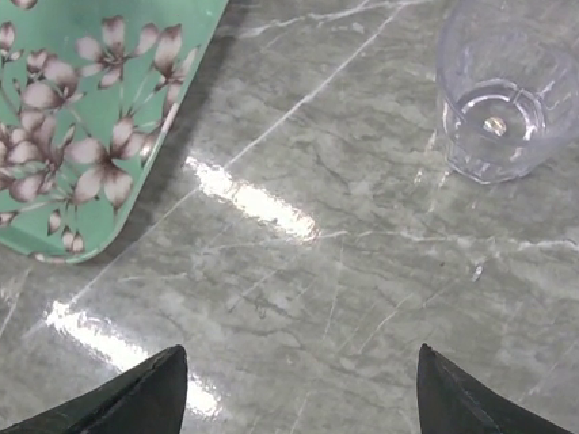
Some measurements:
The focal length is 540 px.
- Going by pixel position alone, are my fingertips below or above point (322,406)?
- above
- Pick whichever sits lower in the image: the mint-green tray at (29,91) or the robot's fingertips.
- the robot's fingertips
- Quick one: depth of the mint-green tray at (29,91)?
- about 14 inches
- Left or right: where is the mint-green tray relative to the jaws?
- left
